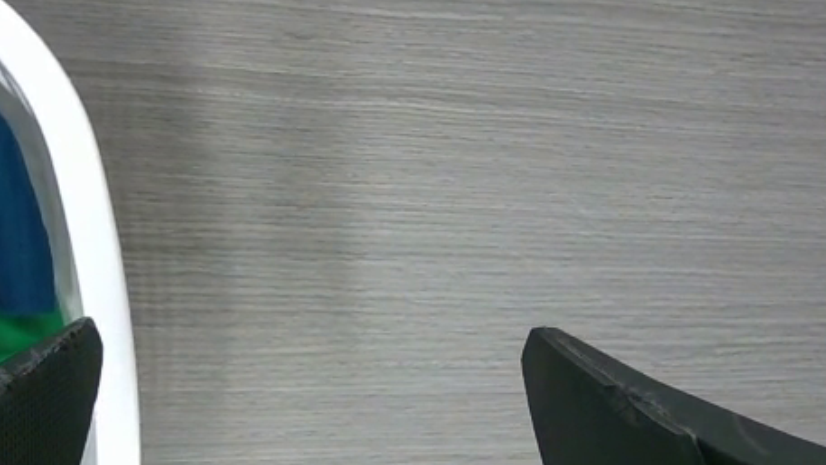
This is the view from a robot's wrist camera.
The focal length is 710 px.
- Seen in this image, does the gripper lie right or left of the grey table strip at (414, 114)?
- Left
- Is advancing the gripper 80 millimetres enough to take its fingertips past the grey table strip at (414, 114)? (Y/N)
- N
